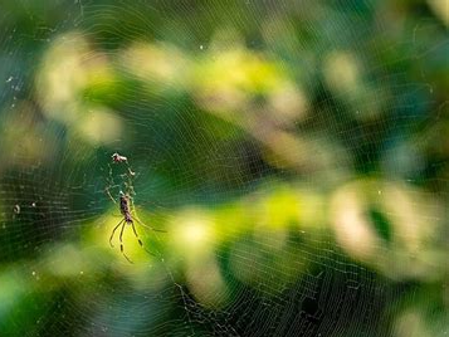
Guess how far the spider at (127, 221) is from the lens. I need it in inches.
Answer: 43.1 in.
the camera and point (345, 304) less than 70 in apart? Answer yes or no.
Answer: Yes.
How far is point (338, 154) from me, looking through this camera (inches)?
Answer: 41.7 in.
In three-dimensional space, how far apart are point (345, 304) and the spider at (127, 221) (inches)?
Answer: 7.5 in.
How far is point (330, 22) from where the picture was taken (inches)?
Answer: 42.3 in.
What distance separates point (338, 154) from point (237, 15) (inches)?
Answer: 5.3 in.
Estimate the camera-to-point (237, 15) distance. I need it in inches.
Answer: 42.1 in.
